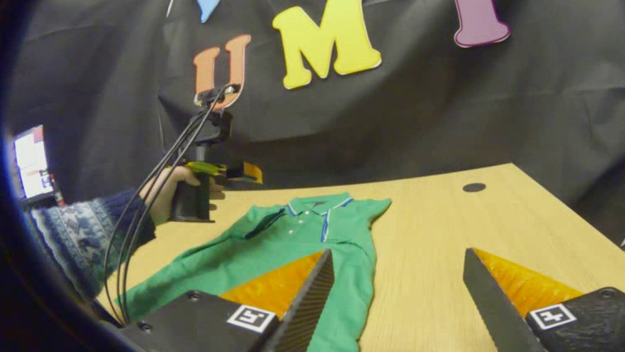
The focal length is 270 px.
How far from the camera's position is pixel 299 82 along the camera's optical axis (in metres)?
0.792

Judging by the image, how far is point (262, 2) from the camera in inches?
31.20

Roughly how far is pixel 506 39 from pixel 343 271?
691mm

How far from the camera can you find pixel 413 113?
65.9 centimetres

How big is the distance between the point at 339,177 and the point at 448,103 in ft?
1.401

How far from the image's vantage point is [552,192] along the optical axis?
1.576 ft

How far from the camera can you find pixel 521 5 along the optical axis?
36.5 cm

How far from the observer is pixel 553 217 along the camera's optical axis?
11.65 inches

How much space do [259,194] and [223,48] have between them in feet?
2.167

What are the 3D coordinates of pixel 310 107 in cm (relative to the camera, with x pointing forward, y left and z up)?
(79.6, 1.1, 23.7)

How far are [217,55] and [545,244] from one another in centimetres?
120.3

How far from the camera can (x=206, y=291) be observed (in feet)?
1.253

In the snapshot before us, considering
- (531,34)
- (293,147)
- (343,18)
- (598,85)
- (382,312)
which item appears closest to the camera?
(382,312)

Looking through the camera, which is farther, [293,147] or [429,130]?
[293,147]

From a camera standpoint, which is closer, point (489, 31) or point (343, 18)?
point (489, 31)

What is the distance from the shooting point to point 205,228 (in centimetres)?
66.5

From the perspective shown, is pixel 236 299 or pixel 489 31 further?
pixel 489 31

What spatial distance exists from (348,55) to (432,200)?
0.503 meters

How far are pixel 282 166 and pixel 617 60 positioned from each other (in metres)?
1.091

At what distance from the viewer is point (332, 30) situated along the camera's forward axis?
676 mm

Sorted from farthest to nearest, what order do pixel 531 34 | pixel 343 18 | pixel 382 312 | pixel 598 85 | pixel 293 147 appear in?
pixel 293 147 → pixel 343 18 → pixel 531 34 → pixel 598 85 → pixel 382 312

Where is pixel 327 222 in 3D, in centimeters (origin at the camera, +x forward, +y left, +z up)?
(54.0, -2.7, -10.8)

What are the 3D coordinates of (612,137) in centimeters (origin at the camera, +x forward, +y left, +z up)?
(30.6, -68.6, 6.9)
